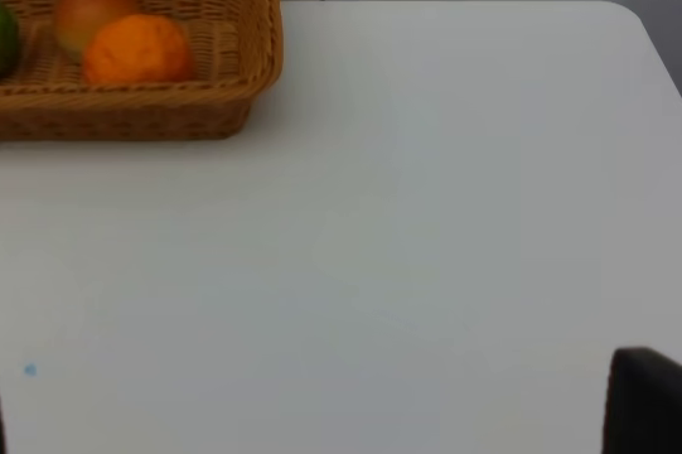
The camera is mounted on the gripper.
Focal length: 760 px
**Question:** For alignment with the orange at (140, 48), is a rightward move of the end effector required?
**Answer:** Nope.

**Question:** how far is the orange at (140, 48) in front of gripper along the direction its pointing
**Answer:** The orange at (140, 48): 39.8 cm.

